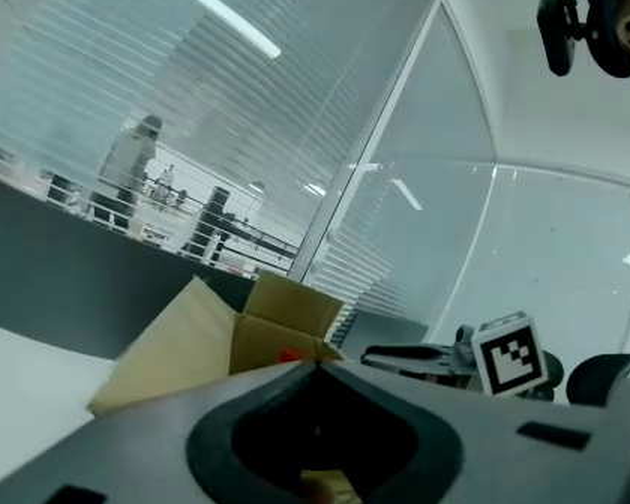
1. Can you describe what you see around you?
I'm looking at a tilted view of a bright indoor space with glass panels and blinds, and people are visible beyond the glass. An open cardboard box sits ahead of me, and to its right is a device carrying a black-and-white square marker. Dark gripper parts fill the bottom of the view.
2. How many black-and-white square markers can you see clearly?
One
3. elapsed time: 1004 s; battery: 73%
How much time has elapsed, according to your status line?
1004 s
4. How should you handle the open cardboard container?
Grip it gently by a side wall rather than a loose flap, so the cardboard doesn't bend or tear.
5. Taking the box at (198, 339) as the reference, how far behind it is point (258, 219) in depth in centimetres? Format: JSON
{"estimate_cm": 28.2}
